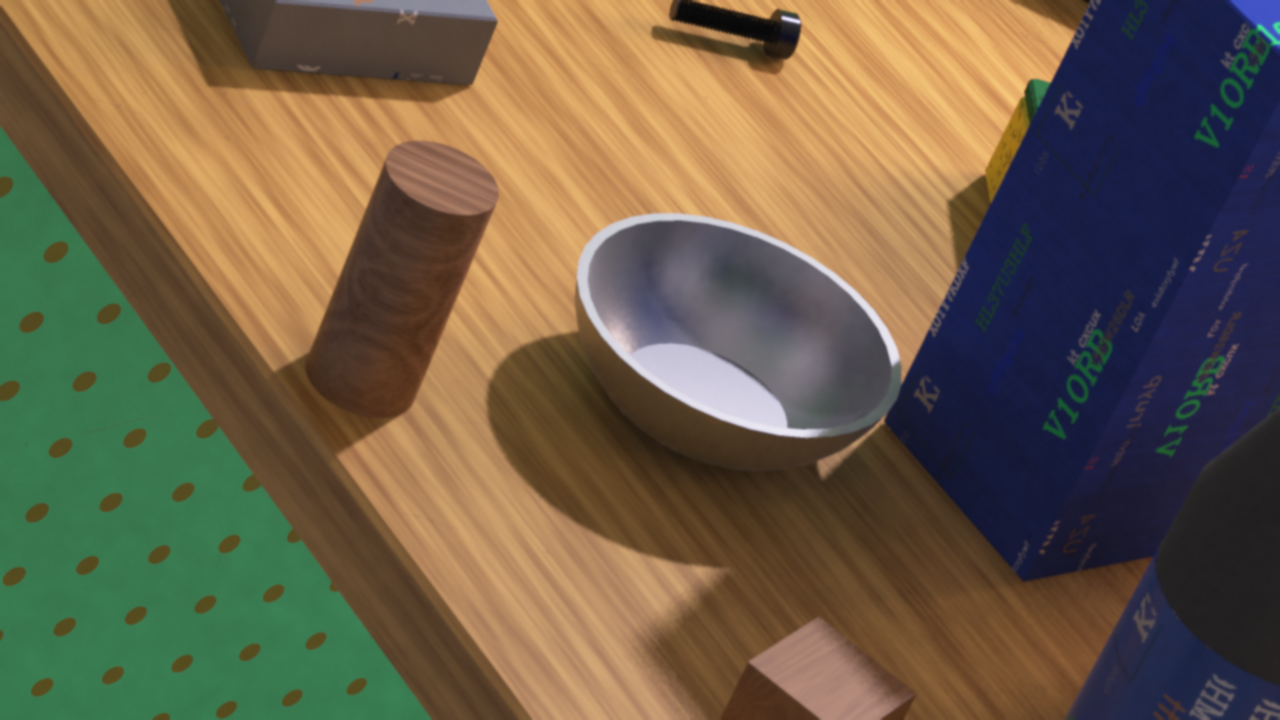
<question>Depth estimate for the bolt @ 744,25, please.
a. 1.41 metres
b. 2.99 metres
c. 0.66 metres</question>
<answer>a</answer>
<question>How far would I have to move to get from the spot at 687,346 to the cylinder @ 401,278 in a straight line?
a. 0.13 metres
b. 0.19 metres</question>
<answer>a</answer>
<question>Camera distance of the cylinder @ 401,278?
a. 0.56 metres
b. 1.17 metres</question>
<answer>b</answer>
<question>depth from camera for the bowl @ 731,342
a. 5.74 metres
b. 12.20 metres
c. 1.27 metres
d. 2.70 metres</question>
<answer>c</answer>
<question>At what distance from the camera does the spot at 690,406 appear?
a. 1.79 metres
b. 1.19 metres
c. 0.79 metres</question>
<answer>b</answer>
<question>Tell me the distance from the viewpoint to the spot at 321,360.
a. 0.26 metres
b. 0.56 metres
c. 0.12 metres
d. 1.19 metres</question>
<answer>d</answer>
